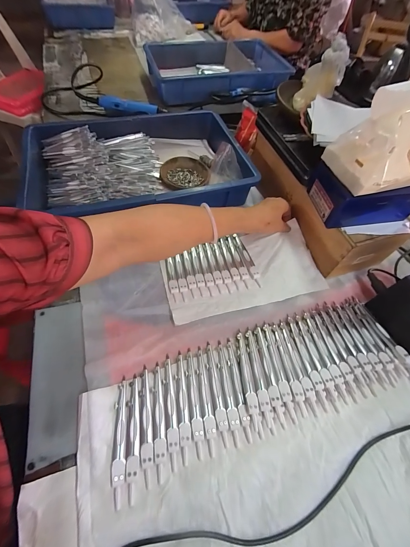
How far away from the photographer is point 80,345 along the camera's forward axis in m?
0.362

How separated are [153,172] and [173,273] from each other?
0.869ft

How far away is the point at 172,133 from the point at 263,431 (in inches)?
25.87

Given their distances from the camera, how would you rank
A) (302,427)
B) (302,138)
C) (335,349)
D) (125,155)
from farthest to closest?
(125,155), (302,138), (335,349), (302,427)

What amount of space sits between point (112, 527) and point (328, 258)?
454 millimetres

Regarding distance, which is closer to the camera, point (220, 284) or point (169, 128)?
point (220, 284)

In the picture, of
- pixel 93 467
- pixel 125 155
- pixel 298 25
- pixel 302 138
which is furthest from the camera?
pixel 298 25

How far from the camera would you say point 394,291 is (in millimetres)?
360

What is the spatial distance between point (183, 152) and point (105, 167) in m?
0.207

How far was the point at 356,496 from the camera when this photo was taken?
28.2 centimetres

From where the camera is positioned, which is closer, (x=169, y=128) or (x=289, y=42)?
(x=169, y=128)

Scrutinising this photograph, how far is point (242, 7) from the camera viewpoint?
3.978 feet

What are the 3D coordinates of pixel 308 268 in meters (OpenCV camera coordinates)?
(0.192, -0.009, 0.446)

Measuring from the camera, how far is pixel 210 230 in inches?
14.27

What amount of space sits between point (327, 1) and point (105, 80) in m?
0.957

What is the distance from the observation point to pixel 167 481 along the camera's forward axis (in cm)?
27.4

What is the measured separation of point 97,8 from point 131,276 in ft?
4.745

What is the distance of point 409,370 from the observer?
350mm

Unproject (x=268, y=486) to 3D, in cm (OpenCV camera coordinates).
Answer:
(7.4, 24.8, 27.9)

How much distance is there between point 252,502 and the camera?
271 mm

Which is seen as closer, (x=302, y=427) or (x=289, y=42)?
(x=302, y=427)

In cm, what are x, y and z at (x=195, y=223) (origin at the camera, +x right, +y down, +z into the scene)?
(-1.3, -7.0, 33.6)

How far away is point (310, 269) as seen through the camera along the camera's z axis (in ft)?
1.462
